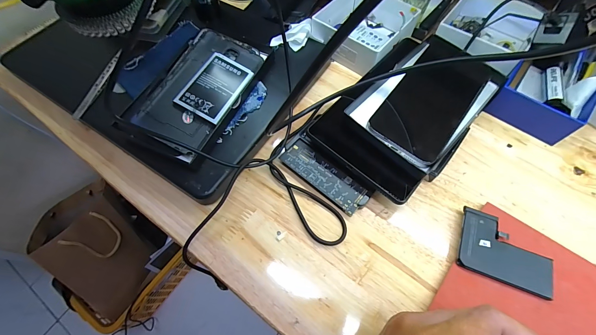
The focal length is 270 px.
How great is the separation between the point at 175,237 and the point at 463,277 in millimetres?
273

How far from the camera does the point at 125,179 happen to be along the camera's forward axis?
307mm

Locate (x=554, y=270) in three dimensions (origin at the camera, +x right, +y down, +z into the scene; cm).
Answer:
(22.5, 9.1, 24.1)

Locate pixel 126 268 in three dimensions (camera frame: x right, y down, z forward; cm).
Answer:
(-46.2, 27.1, 73.6)

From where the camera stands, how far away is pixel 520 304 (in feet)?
0.764

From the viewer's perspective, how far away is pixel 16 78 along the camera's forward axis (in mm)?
383

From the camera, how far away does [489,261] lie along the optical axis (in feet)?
0.803

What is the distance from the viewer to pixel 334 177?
0.288 metres

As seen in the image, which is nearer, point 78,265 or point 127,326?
point 78,265

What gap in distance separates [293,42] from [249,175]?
0.183m

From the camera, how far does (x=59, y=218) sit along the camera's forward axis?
0.646 m

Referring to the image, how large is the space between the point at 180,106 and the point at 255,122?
0.263 ft

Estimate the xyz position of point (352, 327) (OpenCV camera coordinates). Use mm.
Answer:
(47, 137, 233)

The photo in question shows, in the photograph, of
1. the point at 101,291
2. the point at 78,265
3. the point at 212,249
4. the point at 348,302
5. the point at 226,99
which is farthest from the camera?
the point at 101,291

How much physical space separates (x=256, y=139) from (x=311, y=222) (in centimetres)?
10.7

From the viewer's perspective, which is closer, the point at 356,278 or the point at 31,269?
the point at 356,278

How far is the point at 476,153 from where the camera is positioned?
0.307 meters

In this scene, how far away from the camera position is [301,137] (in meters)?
0.310

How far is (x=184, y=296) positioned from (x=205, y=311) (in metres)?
0.081

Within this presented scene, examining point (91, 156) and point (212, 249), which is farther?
point (91, 156)

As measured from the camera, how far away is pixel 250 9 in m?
0.422

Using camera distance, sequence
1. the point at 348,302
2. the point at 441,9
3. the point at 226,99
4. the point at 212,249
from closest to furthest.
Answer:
the point at 348,302
the point at 212,249
the point at 226,99
the point at 441,9

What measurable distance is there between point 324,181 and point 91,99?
28.7 centimetres
